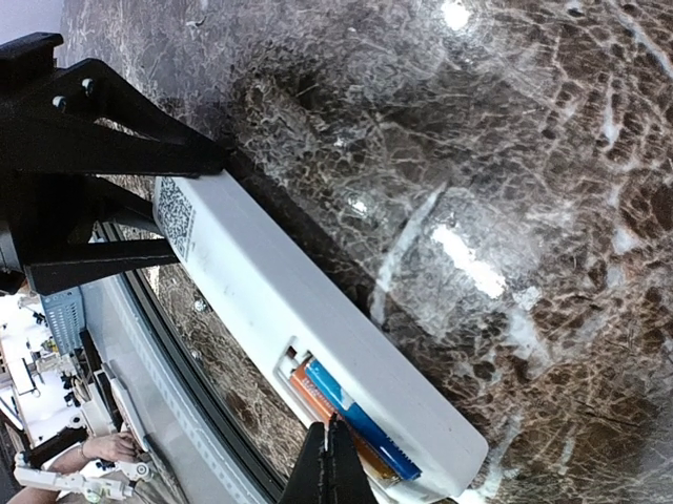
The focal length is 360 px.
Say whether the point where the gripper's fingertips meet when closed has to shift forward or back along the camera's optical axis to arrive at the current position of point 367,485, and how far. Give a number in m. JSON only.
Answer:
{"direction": "back", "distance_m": 0.031}

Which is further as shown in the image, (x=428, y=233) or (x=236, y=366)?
(x=236, y=366)

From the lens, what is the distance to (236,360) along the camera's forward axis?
170mm

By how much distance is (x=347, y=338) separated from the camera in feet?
0.299

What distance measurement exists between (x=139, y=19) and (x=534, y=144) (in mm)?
217

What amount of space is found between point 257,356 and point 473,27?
0.108 meters

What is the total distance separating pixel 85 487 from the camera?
569 millimetres

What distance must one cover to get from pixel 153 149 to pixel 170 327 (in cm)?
15.8

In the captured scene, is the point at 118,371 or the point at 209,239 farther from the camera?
the point at 118,371

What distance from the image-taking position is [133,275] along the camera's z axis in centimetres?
26.5

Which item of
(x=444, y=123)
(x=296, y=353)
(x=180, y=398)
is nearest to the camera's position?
(x=444, y=123)

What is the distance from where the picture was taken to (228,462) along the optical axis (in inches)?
8.83

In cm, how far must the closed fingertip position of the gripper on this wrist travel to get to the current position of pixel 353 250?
5.4

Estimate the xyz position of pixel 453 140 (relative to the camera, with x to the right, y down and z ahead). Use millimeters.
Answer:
(28, -25, 72)

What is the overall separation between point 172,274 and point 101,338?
455mm

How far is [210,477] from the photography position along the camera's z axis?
28.1cm

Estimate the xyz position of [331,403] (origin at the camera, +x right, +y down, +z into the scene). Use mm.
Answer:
(1, 41, 92)

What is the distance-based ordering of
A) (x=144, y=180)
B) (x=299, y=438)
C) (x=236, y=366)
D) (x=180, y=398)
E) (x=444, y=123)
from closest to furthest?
(x=444, y=123)
(x=299, y=438)
(x=236, y=366)
(x=144, y=180)
(x=180, y=398)

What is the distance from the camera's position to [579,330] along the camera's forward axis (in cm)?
6.2

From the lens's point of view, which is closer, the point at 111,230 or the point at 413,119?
the point at 413,119

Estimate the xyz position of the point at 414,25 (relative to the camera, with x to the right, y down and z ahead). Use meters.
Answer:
(0.020, -0.052, 0.069)

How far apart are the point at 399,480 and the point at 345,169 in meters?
0.086

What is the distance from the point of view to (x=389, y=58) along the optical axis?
0.076 m

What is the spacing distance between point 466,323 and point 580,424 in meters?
0.040

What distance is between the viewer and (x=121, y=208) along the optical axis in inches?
5.72

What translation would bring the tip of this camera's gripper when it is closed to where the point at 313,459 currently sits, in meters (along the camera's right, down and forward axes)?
(-0.003, -0.006, -0.022)

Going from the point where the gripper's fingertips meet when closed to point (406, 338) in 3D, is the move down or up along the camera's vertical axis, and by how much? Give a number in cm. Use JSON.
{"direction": "up", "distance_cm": 2.8}
